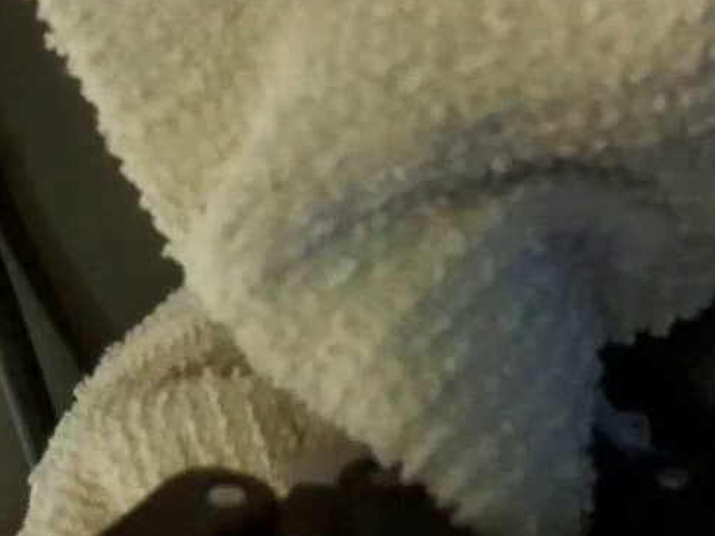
pixel column 314, row 360 depth (from camera) (cm): 13.2
the white towel near column 501, row 11 distance to camera (cm): 12.4
pixel column 502, row 432 depth (from camera) (cm): 12.5
depth to pixel column 495, row 285 (cm): 12.6
camera range to pixel column 539, row 21 (cm): 12.3
depth of pixel column 347, row 432 (cm): 13.1
